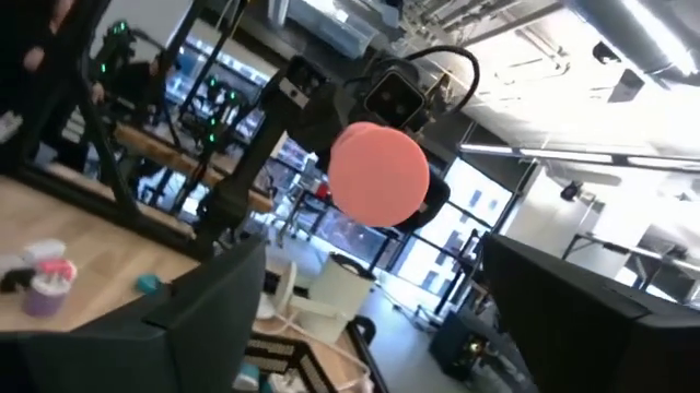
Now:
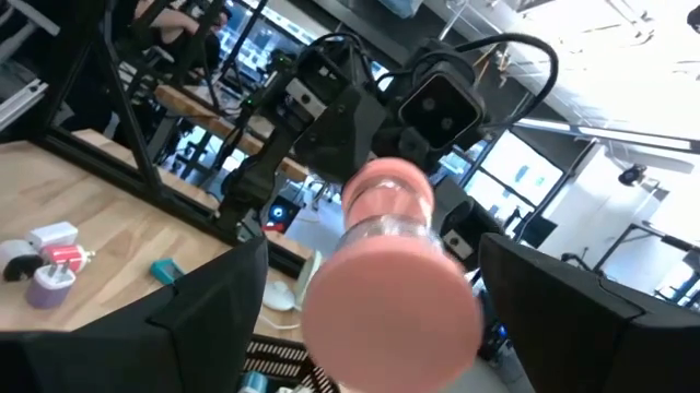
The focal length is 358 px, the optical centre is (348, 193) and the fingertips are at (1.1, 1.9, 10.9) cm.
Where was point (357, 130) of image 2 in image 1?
[336, 108]
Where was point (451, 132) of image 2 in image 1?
[404, 116]
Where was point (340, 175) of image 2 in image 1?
[326, 140]
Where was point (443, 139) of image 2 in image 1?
[399, 121]
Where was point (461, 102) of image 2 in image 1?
[409, 92]
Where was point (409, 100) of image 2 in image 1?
[371, 93]
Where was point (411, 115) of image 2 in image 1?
[373, 104]
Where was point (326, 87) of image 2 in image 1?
[308, 85]
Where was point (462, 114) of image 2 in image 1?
[410, 103]
